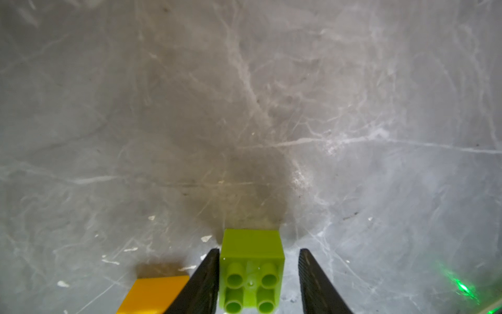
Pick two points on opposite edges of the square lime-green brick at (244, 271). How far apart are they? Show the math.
Actual size ≈ 3.1 cm
Endpoints: (220, 271), (282, 273)
Size in the image = sqrt((282 - 220)^2 + (273 - 271)^2) = 62 px
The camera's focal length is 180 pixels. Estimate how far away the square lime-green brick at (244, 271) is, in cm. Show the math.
Distance = focal length * actual size / size in the image = 180 * 3.1 / 62 = 9.0 cm
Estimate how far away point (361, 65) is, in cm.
8.7
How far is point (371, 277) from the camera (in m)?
0.123
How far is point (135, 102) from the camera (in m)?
0.085
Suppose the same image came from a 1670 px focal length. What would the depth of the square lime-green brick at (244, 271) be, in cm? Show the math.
Distance = focal length * actual size / size in the image = 1670 * 3.1 / 62 = 83.5 cm
